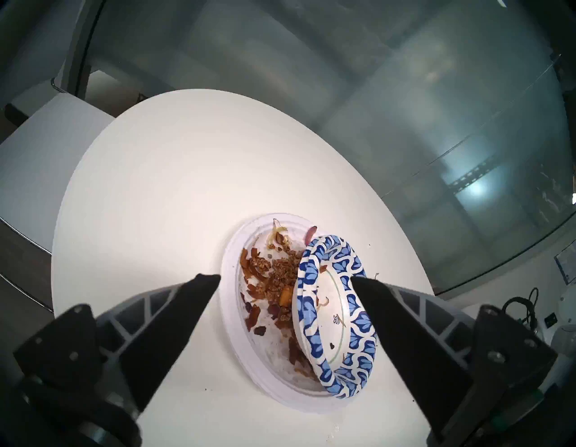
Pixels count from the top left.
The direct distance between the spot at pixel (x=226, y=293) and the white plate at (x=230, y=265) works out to 0.03 m.
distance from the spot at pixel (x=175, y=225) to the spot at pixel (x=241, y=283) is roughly 0.10 m
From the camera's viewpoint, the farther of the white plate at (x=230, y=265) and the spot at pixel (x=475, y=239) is the spot at pixel (x=475, y=239).
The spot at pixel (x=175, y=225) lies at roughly 0.23 m from the camera.
